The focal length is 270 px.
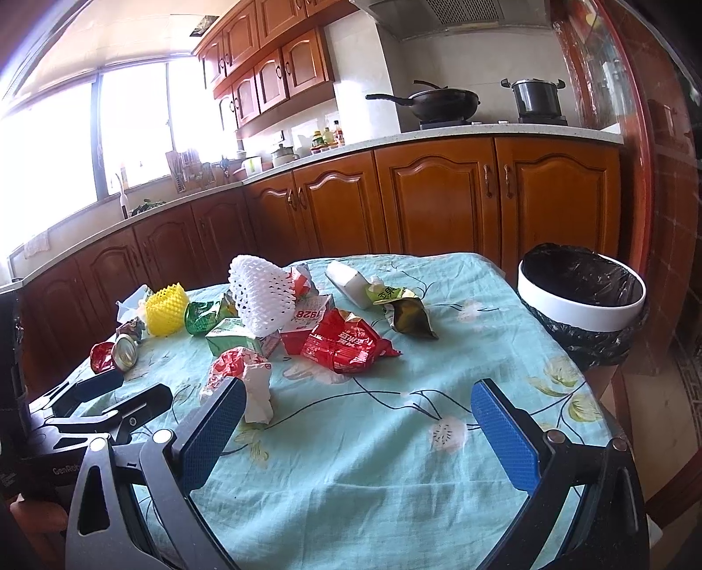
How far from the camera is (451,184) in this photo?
836mm

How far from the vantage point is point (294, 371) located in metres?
0.27

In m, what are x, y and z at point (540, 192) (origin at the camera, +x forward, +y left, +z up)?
(0.674, -0.593, 0.351)

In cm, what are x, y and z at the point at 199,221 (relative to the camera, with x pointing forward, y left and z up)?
(126.1, 86.5, 43.9)

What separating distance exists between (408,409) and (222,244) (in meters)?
1.52

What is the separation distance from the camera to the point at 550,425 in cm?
14.4

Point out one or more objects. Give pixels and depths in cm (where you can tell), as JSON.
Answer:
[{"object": "black liner", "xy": [582, 292], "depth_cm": 33.4}, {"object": "crumpled wrapper", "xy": [246, 377]}, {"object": "cloth", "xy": [373, 461], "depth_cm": 15.6}]

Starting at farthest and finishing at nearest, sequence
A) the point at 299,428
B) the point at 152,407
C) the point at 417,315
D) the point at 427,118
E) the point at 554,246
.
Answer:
the point at 427,118 > the point at 554,246 > the point at 417,315 > the point at 299,428 > the point at 152,407

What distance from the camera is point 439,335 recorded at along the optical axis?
276 millimetres

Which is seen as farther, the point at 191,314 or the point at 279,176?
the point at 279,176

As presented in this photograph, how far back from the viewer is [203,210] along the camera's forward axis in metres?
1.27

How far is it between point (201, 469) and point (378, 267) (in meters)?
0.46

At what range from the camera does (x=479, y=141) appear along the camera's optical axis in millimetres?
705

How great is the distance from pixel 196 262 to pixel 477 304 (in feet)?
4.71

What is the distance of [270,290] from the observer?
10.67 inches

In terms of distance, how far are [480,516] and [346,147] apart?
1.15 m

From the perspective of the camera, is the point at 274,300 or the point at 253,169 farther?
the point at 253,169

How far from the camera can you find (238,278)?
0.28 meters
